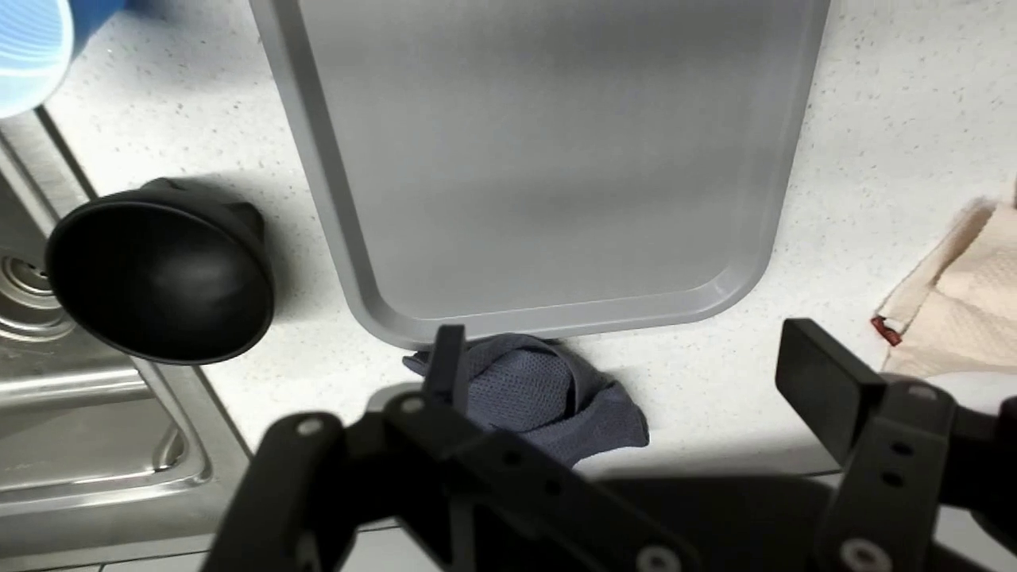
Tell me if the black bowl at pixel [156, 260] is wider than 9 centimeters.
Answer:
yes
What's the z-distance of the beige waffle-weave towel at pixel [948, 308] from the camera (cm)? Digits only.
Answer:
46.7
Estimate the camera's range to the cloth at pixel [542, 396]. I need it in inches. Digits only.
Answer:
17.6
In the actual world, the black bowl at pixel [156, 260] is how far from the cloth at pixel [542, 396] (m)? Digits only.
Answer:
0.284
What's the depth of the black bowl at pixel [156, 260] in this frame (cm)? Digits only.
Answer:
38.1
